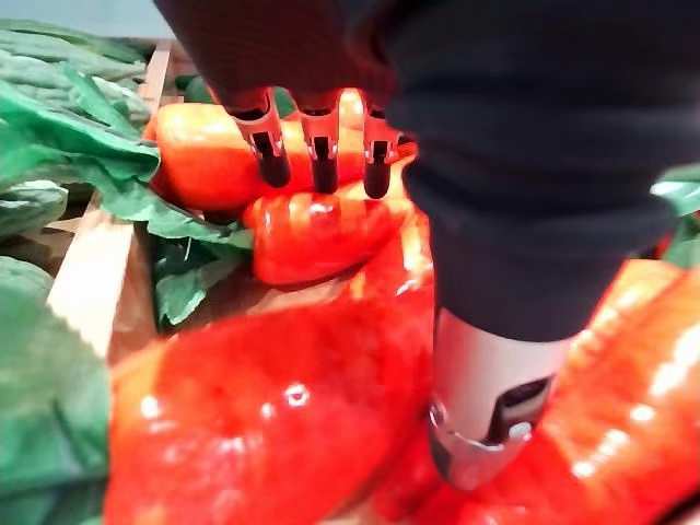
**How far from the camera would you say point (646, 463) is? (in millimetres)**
79 millimetres

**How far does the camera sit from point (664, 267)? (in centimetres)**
11.9 centimetres

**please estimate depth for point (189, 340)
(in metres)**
0.085 metres

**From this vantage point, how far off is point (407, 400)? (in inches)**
3.3 inches

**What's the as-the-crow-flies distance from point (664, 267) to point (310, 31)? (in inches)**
5.4 inches

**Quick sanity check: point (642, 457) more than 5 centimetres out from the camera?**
yes

